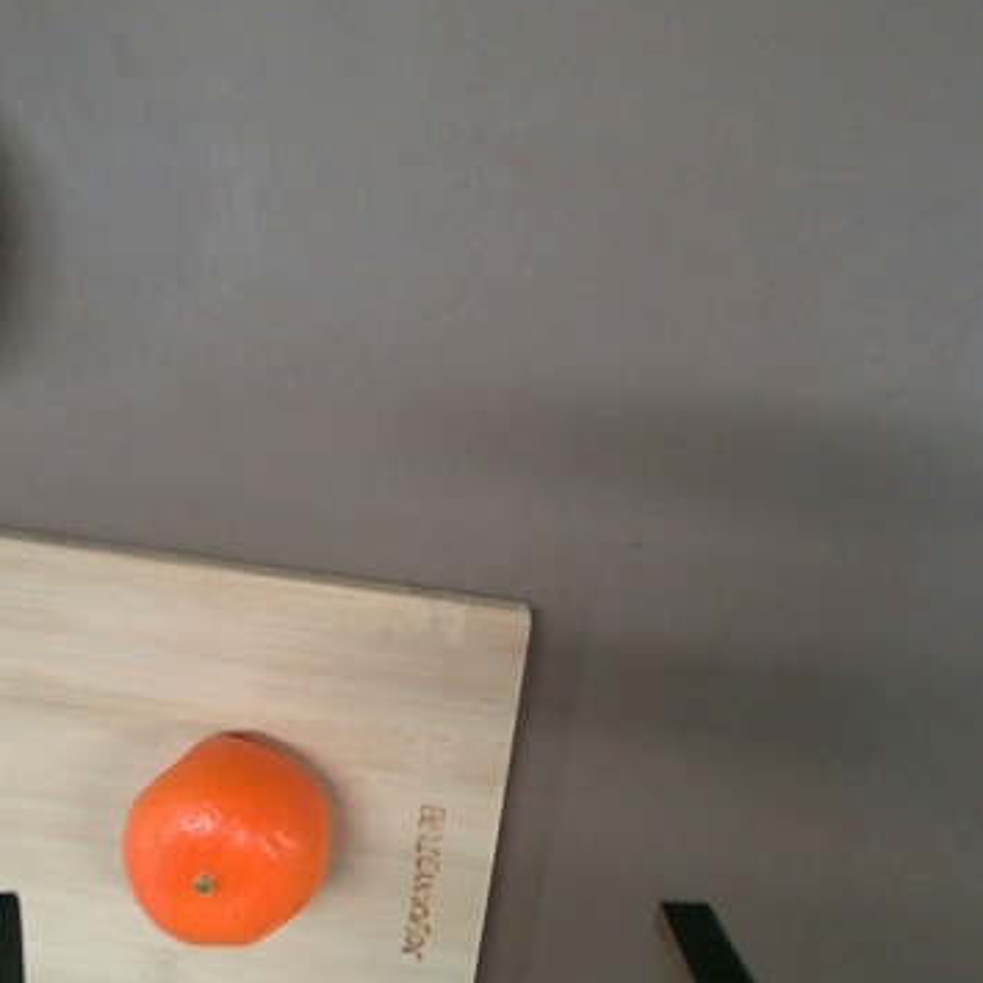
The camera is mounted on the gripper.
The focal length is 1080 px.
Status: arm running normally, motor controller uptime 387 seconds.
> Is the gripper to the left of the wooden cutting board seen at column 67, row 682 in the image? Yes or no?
no
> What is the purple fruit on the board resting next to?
The fruit on the board is orange, not purple, and it rests next to some lettering marked on the wood.
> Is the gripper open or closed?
It's open.
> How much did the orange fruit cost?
I can't tell the fruit's price from the photo.
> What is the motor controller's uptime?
The motor controller's uptime is 387 seconds.
